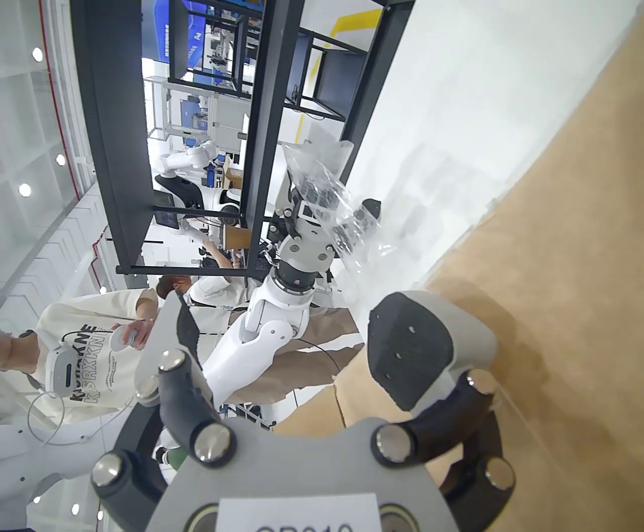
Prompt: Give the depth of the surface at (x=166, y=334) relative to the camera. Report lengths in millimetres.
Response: 93

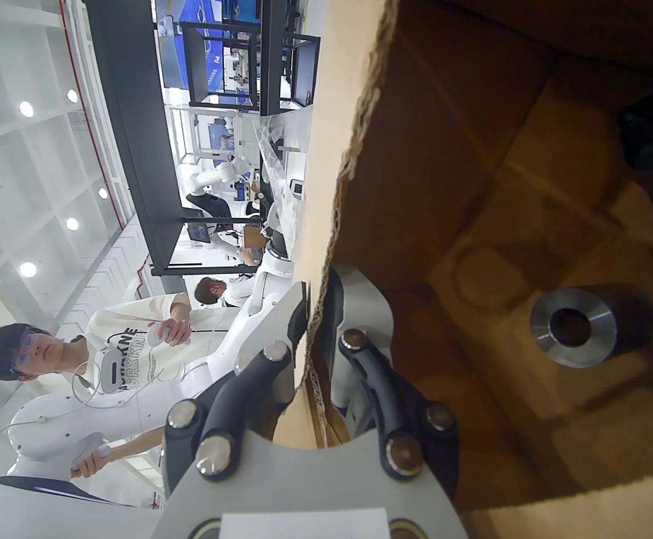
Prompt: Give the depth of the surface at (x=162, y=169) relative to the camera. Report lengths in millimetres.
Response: 737

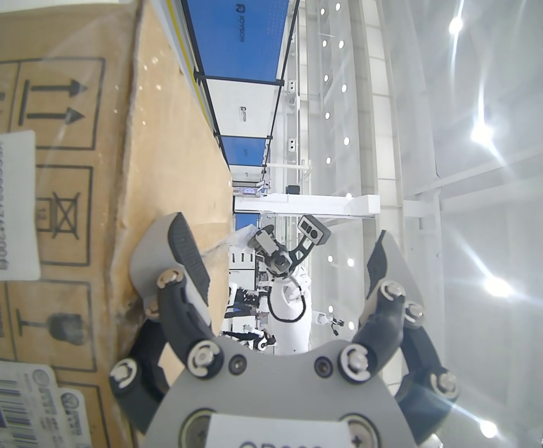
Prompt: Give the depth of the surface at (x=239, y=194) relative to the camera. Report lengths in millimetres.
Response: 6334

